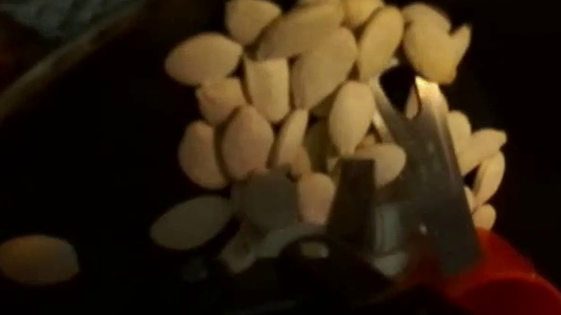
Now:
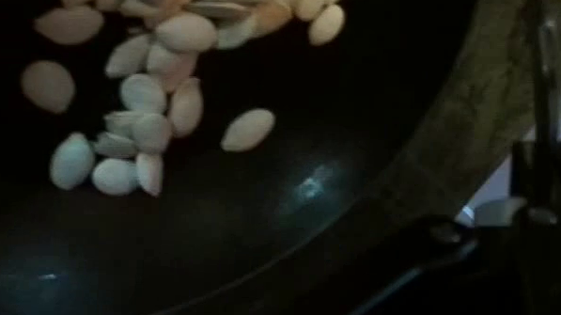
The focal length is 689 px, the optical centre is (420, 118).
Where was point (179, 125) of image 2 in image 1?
out of view
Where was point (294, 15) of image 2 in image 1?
hidden
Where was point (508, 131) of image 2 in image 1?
out of view
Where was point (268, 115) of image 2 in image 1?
out of view
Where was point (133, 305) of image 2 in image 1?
out of view
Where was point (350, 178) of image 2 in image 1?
out of view
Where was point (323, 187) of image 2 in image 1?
out of view
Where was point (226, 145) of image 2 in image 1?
out of view
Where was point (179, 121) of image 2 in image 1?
out of view
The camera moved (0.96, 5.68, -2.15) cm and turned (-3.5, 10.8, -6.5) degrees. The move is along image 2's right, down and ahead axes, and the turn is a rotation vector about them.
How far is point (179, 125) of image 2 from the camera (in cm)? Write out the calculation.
Match in image 1: out of view, so can't triangulate
Estimated depth ≈ 24.3 cm
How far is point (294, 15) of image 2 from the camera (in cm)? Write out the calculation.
Match in image 1: hidden, so can't triangulate
Estimated depth ≈ 24.6 cm
